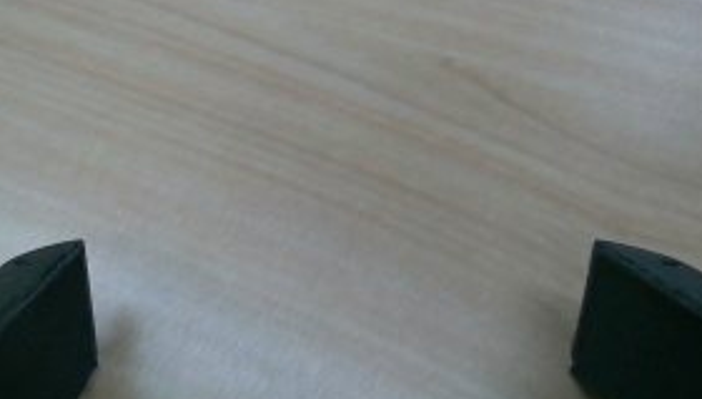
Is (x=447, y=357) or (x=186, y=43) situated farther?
(x=186, y=43)

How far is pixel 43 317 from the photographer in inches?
2.62

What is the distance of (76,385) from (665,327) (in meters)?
0.09

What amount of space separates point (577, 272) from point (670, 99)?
0.180 feet

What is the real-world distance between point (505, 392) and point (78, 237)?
86 mm

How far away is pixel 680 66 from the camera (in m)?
0.14

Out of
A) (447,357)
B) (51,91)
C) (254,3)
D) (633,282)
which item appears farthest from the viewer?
(254,3)

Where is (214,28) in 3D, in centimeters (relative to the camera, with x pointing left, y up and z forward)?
(3.5, 4.3, 13.7)

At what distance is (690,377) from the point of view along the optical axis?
2.70 inches

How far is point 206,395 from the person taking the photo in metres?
0.09

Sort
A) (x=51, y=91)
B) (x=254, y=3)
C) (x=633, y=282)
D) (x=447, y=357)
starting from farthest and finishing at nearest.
(x=254, y=3) → (x=51, y=91) → (x=447, y=357) → (x=633, y=282)

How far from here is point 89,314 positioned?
0.08 metres

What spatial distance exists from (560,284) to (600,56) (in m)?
0.06

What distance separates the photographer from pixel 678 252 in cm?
11.6

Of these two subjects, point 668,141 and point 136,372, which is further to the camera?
point 668,141

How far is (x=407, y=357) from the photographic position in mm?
99

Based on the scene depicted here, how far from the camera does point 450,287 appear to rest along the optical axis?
0.352 feet

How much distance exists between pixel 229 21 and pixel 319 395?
0.10 meters

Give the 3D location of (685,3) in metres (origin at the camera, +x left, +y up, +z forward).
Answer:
(-0.087, 0.051, 0.156)

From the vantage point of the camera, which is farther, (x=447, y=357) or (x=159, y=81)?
(x=159, y=81)

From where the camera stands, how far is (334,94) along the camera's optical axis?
0.13 m

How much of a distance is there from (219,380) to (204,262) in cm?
2.3

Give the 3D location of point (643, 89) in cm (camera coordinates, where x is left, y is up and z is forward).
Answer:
(-6.8, 2.6, 13.9)
